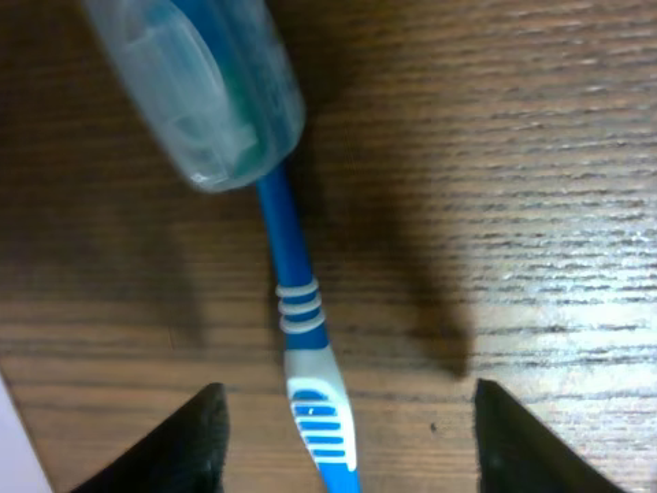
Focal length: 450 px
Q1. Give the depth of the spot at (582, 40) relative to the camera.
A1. I'd estimate 0.071 m.

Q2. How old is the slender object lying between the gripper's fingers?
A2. Its age cannot be determined from the photograph.

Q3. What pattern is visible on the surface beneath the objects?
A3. The surface displays a streaked, wood-like grain of light and dark brown lines.

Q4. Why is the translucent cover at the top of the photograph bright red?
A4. The cover is not red; it is clear with a teal or bluish tint.

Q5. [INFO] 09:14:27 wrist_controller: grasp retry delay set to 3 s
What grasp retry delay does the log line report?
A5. 3 s

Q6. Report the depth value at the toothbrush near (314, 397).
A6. The camera is 0.094 m from the toothbrush near (314, 397).

